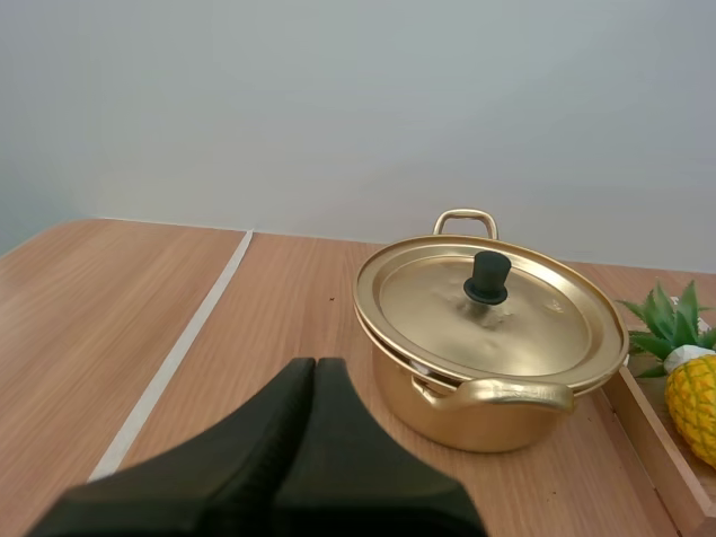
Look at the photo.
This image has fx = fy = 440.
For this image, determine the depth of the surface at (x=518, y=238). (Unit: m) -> about 0.479 m
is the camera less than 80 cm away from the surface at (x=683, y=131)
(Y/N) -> Y
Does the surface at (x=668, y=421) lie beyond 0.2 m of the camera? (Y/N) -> Y
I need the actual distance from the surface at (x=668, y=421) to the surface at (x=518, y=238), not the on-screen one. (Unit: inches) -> about 9.4 in
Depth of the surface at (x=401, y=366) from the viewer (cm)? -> about 23.2 cm
